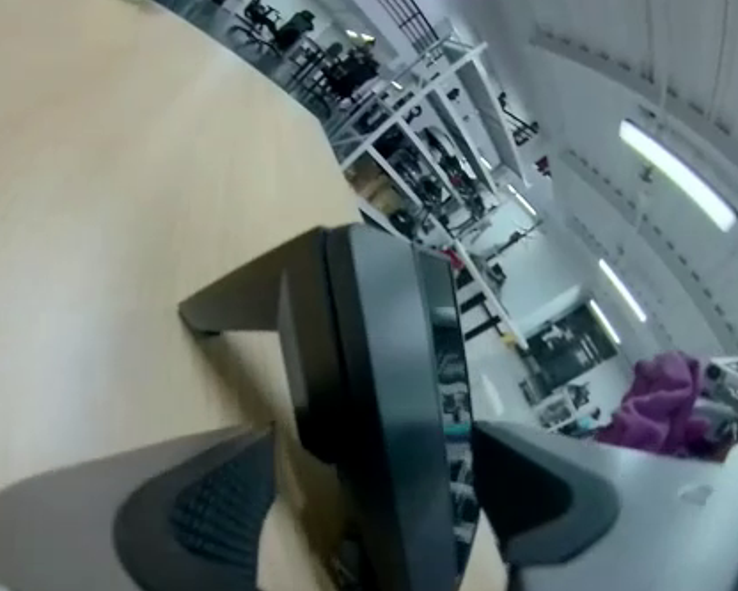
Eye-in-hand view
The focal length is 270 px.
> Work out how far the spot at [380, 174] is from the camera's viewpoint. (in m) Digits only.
2.54
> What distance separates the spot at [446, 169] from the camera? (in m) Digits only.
2.57
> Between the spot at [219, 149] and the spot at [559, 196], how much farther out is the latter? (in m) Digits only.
3.80
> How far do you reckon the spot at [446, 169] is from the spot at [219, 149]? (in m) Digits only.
2.79
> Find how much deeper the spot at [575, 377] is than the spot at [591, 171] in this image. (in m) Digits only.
1.73
